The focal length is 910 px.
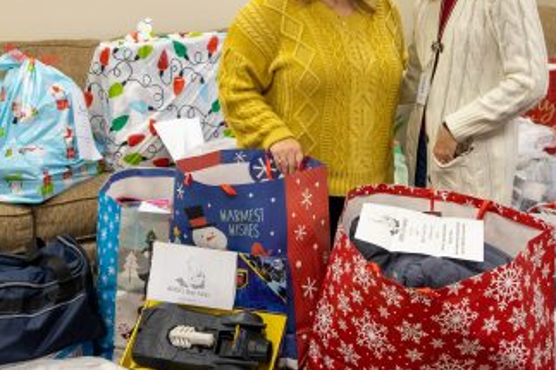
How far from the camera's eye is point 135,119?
132 inches

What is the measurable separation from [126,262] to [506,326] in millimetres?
709

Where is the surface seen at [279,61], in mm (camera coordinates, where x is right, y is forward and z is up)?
(4, 2031, 280)

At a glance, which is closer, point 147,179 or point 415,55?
point 147,179

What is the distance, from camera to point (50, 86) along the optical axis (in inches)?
123

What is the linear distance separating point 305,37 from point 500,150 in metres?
0.55

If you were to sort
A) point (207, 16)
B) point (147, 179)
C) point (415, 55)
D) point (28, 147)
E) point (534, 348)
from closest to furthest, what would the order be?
point (534, 348) < point (147, 179) < point (415, 55) < point (28, 147) < point (207, 16)

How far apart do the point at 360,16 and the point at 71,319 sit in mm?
1105

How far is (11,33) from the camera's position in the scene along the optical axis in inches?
142

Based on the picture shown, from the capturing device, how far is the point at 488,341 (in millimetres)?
1389

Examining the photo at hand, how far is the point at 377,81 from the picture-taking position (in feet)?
6.76

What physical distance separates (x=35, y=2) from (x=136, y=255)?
7.31 ft

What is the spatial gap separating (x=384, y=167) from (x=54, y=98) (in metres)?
1.41

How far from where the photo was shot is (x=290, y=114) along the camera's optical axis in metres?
2.06

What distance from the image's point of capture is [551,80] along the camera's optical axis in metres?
3.63

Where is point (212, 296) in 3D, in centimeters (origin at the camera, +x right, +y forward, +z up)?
(-11, 157, -19)

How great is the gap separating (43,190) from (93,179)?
0.22 metres

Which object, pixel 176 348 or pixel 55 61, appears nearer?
pixel 176 348

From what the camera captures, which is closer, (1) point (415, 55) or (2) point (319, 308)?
(2) point (319, 308)

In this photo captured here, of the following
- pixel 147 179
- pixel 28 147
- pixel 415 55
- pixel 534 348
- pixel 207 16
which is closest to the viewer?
pixel 534 348

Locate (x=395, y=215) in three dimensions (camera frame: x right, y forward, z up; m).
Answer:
(0.20, 1.54, -0.05)

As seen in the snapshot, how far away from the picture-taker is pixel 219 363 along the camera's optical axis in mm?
1498

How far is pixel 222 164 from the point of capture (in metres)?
1.67
